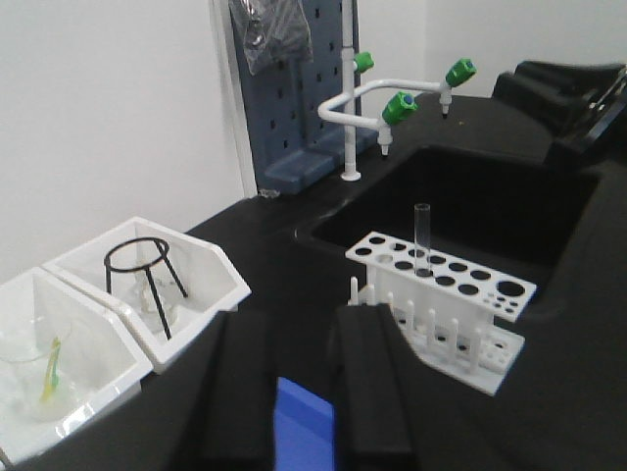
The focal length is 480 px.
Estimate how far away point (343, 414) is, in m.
0.086
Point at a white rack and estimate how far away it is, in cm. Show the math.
Position in the image: (447, 287)
Edge pixels: (350, 279), (522, 343)
Apparent span = sqrt((522 - 350)**2 + (343 - 279)**2) = 184 px
Actual span ~ 22.5 cm
Depth = focal length * actual span / apparent span = 480 * 22.5 / 184 = 58.7 cm
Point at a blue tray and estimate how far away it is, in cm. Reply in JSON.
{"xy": [303, 426], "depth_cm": 52.7}
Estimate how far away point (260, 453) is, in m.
0.075
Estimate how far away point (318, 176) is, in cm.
103.6
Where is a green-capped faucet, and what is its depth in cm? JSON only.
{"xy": [398, 103], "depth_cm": 77.2}
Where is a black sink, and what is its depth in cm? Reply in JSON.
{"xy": [470, 201], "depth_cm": 113.4}
